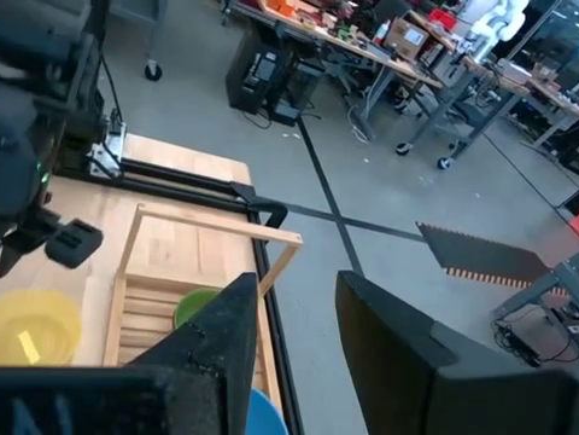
The depth of the point at <351, 149> minus the depth of the point at <565, 340> comes out to 84 cm.
With the point at <445, 300> set to zero depth, the point at <420, 226> sits at 52 cm.
From the lens, the point at <425, 253> is about 280 cm away.
The camera sees the point at <175, 24> at a depth of 373 cm.
The distance between the camera and the point at <364, 158> comes out to 343 cm.
